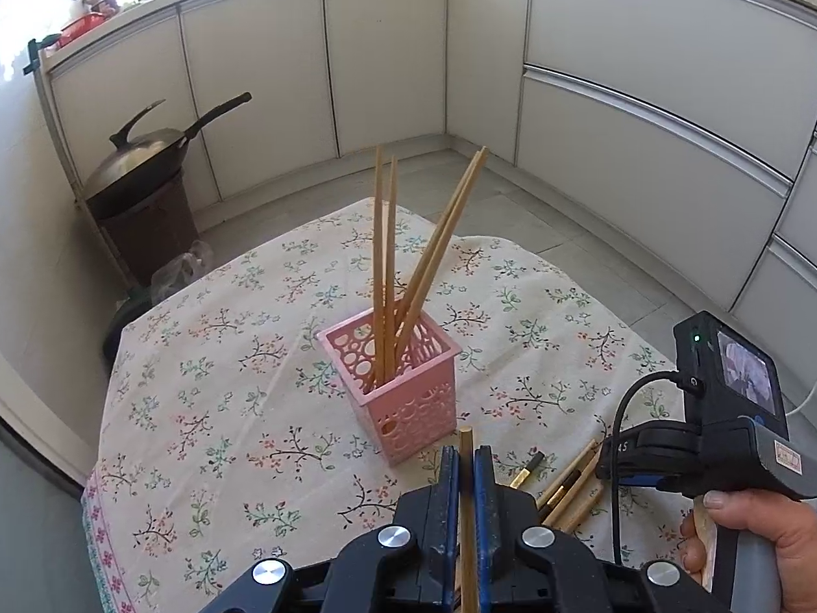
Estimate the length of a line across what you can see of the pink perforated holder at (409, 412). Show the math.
Physical size ≈ 7.9 cm
Edges: (350, 401), (459, 346)
Apparent size = sqrt((459 - 350)^2 + (401 - 346)^2) = 122 px
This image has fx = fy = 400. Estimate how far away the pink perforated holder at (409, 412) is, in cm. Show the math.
Distance from the camera = focal length * physical size / apparent size = 400 * 7.9 / 122 = 25.9 cm
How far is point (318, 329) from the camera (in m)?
0.397
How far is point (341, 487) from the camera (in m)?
0.301
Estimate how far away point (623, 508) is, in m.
0.295
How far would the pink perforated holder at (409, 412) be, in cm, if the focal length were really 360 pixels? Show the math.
Distance from the camera = focal length * physical size / apparent size = 360 * 7.9 / 122 = 23.3 cm
